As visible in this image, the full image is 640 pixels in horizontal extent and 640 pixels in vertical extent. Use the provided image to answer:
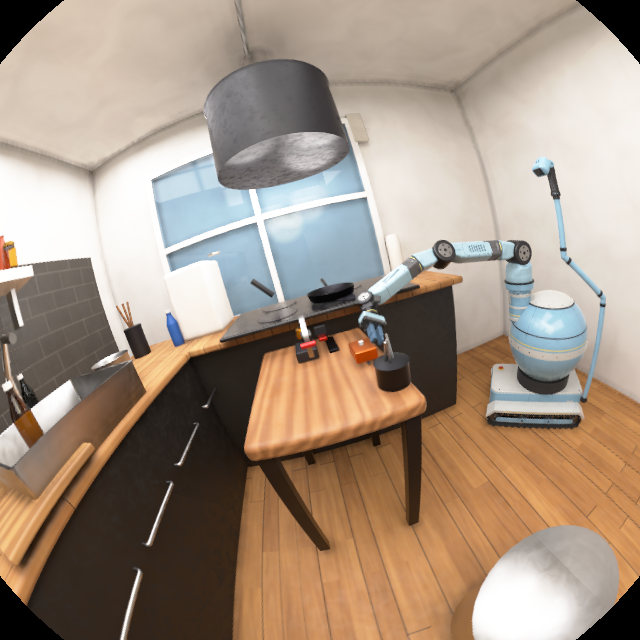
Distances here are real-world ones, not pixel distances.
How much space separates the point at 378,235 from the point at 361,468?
5.080 ft

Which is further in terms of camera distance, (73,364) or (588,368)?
(588,368)

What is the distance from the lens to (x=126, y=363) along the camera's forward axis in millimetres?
691

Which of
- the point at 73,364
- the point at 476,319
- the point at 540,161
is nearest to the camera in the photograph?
the point at 540,161

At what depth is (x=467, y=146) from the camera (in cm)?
159.8

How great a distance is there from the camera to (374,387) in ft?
2.26

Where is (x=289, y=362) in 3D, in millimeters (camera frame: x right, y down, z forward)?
(-127, 177, 1013)

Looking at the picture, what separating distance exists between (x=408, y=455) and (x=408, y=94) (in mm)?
2574

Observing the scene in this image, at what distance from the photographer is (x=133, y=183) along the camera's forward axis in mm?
1370

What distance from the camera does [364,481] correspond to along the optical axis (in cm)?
113.6

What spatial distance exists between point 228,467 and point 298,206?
170.0 cm

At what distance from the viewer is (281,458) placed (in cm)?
141.3

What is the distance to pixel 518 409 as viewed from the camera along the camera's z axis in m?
1.04

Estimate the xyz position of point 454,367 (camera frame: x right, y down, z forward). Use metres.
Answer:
(0.860, 0.304, 1.400)

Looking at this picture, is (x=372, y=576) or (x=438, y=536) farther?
(x=438, y=536)

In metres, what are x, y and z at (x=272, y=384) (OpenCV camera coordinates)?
(-0.171, 0.233, 0.860)

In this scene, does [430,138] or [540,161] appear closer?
[540,161]

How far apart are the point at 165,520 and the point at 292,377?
0.72m

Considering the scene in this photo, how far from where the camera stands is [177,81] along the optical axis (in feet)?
2.79

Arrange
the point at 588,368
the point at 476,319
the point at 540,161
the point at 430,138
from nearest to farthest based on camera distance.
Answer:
the point at 540,161, the point at 588,368, the point at 430,138, the point at 476,319

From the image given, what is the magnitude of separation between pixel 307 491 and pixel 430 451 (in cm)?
73.8

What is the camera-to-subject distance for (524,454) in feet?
2.86

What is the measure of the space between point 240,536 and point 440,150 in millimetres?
3043
